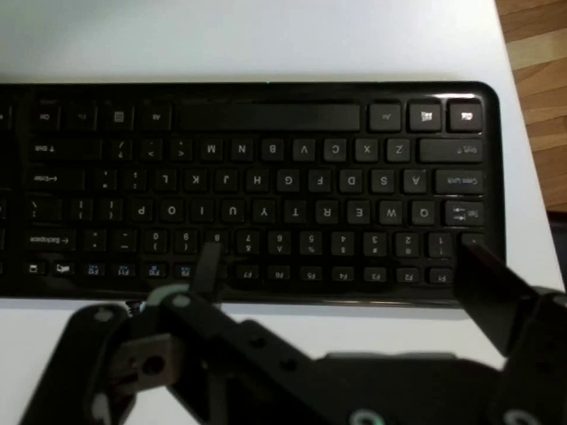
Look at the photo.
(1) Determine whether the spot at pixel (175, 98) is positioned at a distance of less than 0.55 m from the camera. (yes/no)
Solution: yes
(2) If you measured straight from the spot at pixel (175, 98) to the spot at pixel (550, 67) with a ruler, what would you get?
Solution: about 1.051 m
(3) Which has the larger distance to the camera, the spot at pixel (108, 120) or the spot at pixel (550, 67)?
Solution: the spot at pixel (550, 67)
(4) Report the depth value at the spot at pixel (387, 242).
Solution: about 0.264 m
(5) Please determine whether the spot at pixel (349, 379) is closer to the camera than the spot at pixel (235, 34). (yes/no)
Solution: yes
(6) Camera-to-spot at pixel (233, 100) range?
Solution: about 0.272 m
